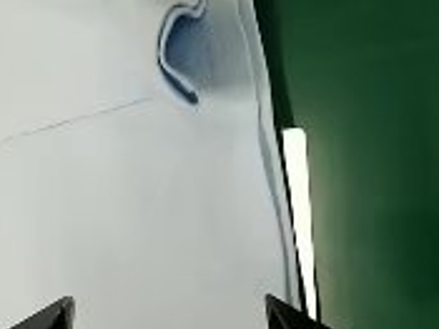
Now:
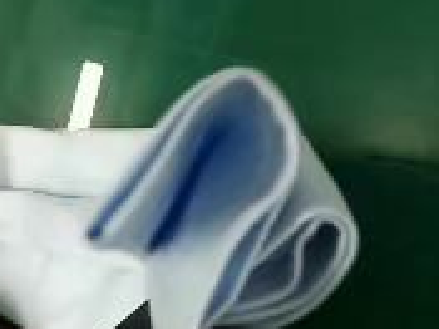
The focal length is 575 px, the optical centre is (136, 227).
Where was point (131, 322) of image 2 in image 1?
on the gripper
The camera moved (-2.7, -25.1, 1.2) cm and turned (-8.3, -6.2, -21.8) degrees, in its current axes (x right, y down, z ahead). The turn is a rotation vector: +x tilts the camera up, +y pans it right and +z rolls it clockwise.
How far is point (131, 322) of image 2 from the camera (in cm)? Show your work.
Match in image 1: it moves with the camera, so can't triangulate
Estimated depth: about 14.8 cm
